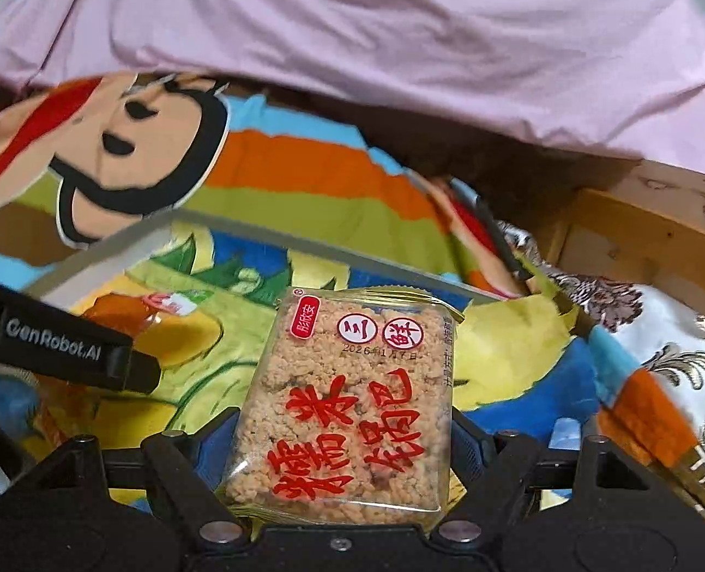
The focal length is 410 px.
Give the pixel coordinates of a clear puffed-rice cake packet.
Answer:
(342, 404)

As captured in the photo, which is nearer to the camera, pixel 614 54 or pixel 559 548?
pixel 559 548

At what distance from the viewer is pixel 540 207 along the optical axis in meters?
0.61

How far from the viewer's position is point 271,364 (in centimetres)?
13.1

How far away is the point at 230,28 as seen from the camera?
0.51 m

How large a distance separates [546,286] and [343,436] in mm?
296

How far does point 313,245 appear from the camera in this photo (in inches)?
13.01

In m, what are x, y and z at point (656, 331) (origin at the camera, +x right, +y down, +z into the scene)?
(0.231, 0.029, 0.245)

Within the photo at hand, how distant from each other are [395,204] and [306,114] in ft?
0.62

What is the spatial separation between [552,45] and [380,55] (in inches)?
9.27

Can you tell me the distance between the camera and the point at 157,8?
1.726ft

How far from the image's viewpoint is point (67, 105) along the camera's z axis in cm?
38.8

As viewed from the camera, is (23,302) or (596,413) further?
(596,413)

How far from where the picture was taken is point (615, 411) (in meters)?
0.21

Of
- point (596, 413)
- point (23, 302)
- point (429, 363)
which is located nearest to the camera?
point (23, 302)

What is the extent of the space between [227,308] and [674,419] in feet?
1.01

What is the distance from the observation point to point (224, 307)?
0.938 ft

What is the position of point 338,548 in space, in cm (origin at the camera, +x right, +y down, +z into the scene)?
(-0.2, 3.8, 5.1)
